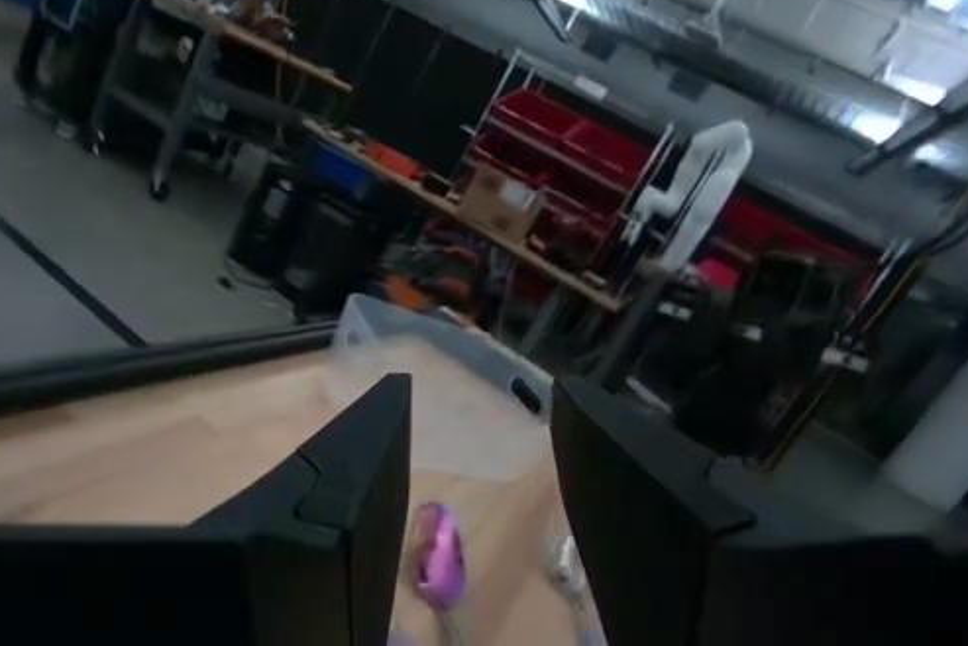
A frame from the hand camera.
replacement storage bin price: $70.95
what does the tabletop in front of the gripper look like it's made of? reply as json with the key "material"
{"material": "wood"}
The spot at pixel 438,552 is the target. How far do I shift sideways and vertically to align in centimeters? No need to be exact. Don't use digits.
one centimetre to the left, then twenty-two centimetres down
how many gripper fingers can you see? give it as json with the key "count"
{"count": 2}
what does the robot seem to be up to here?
it seems to be reaching toward small objects on a table, maybe to pick them up.
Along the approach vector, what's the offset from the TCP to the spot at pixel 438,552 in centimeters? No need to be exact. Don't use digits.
twenty-one centimetres
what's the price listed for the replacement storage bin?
$70.95
